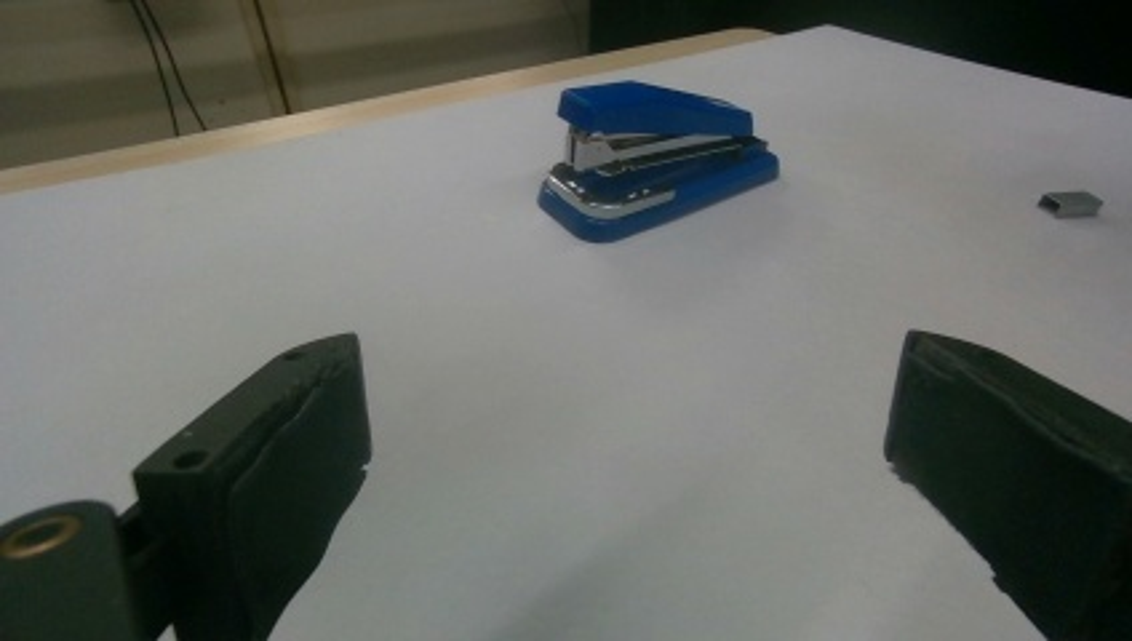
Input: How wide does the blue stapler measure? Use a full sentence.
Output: A grasp on the blue stapler requires a jaw opening of about 6.4cm.
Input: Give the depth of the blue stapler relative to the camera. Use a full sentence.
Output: The blue stapler appears at a camera distance of 28.9cm.
